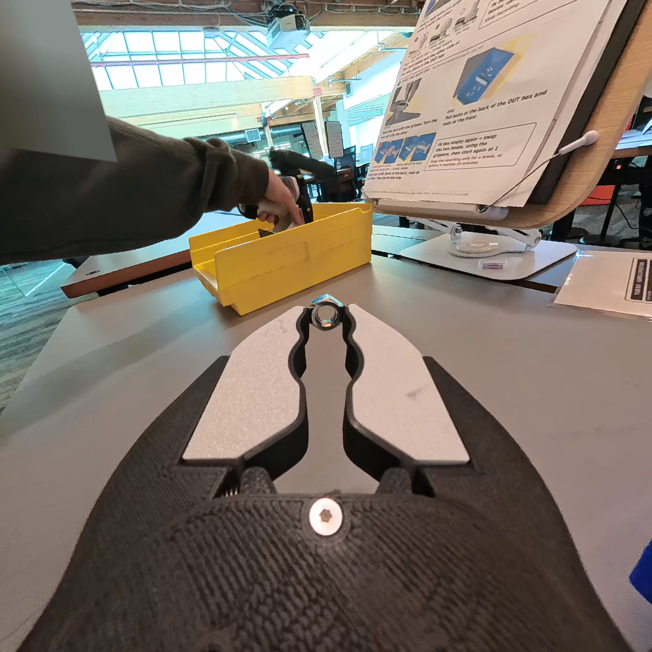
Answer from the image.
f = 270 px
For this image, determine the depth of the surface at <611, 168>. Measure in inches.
Relative to the camera, the surface at <611, 168> sits at a depth of 45.3 inches.
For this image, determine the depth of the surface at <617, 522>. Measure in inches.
In camera coordinates, the surface at <617, 522> has a depth of 5.3 inches.
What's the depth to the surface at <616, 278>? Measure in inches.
The camera sees the surface at <616, 278> at a depth of 12.5 inches.
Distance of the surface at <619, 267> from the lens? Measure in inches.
The surface at <619, 267> appears at a camera distance of 13.3 inches.
